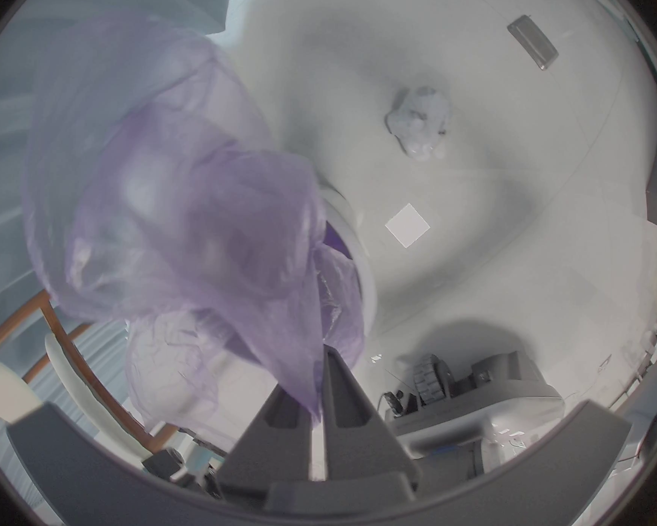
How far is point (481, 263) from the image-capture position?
0.344m

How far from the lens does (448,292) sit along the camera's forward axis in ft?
1.262

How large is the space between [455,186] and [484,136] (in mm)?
109

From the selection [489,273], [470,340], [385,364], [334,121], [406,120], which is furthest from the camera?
[385,364]

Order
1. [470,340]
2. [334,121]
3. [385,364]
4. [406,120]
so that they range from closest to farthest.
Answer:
[406,120]
[334,121]
[470,340]
[385,364]

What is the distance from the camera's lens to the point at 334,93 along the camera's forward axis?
267 mm

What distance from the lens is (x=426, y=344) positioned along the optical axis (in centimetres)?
45.6

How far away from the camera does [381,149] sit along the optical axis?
0.300 meters

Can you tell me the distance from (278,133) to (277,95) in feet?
0.243

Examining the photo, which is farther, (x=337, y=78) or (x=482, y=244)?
(x=482, y=244)

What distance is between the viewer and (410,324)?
0.437 meters

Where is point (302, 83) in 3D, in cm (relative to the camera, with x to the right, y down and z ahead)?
(-4.4, -31.7, 26.3)

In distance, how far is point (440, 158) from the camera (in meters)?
0.270

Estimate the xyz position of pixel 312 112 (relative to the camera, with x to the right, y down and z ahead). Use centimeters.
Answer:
(-2.6, -26.5, 28.8)

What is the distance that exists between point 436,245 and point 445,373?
0.326m

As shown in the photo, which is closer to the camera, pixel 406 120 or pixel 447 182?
pixel 406 120

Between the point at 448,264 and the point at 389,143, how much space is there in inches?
10.18

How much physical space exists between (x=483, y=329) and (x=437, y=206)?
350 mm

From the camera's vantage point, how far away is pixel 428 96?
188 mm

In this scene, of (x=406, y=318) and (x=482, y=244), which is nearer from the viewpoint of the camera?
(x=482, y=244)

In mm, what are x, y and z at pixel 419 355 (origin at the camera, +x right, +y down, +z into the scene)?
(248, 253, 477)

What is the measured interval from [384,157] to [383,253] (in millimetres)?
179

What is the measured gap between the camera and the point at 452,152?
276 mm
